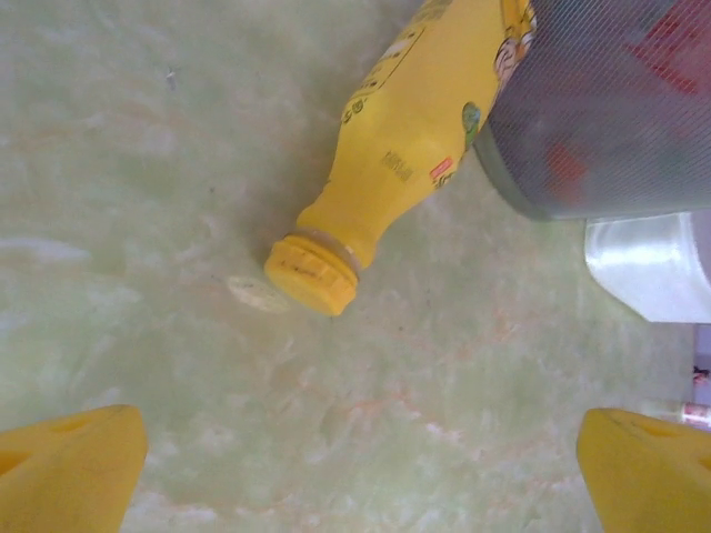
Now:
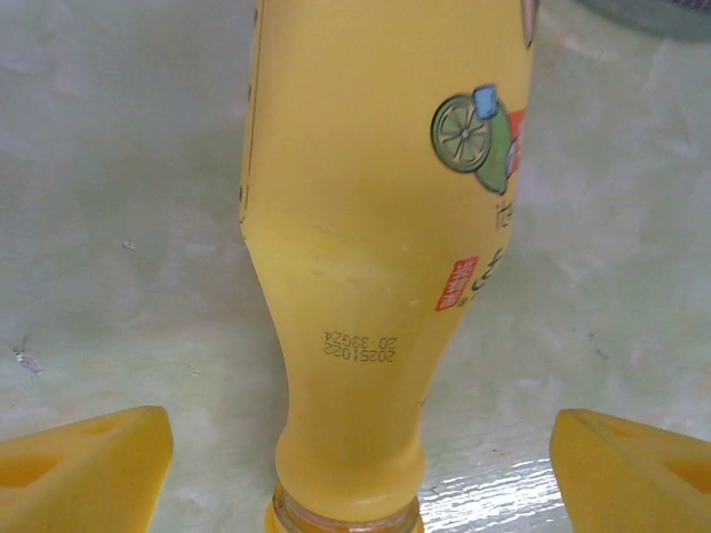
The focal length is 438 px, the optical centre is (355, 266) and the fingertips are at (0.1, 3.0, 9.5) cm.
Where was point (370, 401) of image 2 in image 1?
[383, 196]
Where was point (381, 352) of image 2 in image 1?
[403, 175]
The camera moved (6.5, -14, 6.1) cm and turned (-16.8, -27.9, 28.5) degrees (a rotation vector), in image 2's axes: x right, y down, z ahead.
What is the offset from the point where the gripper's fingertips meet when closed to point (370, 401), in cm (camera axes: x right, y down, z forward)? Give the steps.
In image 1: (383, 196)
Lens distortion: small
With the camera's turn undone = (383, 196) rotated by (16.8, 27.9, -28.5) degrees = (543, -34)
Shift in y = -34 - 401 = -435 px
Pixels from centre = -34 - 266 = -300 px
Depth = (focal length · move down - pixels from centre · move ahead) / shift = (438 · (-14) - (-300) · 6.1) / (-435) = (-6132 - (-1830)) / (-435) = -4302 / (-435) = 9.9 cm
Right of the camera = (x - centre x) · depth / focal length = (370 - 355) · 9.9 / 438 = 0.3 cm
Down from the camera = (y - centre y) · depth / focal length = (401 - 266) · 9.9 / 438 = 3.1 cm
From the fingertips = (right, down, depth) - fingertips = (0.3, 3.1, 9.9) - (0.1, 3.0, 9.5) = (0.2, 0.1, 0.4) cm
Would the fingertips close on that exact spot? yes
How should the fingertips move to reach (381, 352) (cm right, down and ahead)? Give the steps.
In image 1: (403, 175)
Lens distortion: small
With the camera's turn undone = (403, 175) rotated by (16.8, 27.9, -28.5) degrees = (556, -79)
Shift in y = -79 - 352 = -431 px
Pixels from centre = -79 - 266 = -345 px
Depth = (focal length · move down - pixels from centre · move ahead) / shift = (438 · (-14) - (-345) · 6.1) / (-431) = (-6132 - (-2104.5)) / (-431) = -4027.5 / (-431) = 9.3 cm
Right of the camera = (x - centre x) · depth / focal length = (381 - 355) · 9.3 / 438 = 0.6 cm
Down from the camera = (y - centre y) · depth / focal length = (352 - 266) · 9.3 / 438 = 1.8 cm
From the fingertips = (right, down, depth) - fingertips = (0.6, 1.8, 9.3) - (0.1, 3.0, 9.5) = (0.5, -1.2, -0.2) cm
Would the fingertips close on that exact spot? maybe
